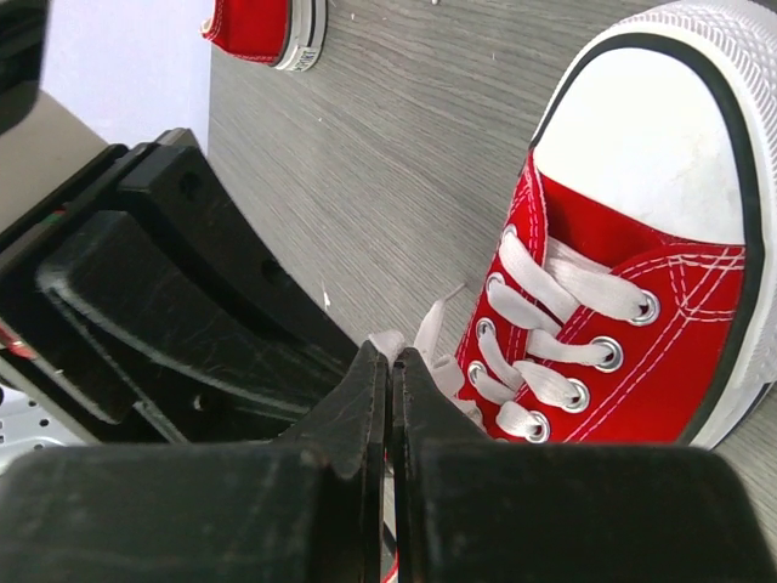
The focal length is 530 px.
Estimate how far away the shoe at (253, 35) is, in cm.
32.7
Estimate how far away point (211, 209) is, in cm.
14.1
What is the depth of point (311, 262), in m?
0.403
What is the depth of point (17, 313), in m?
0.112
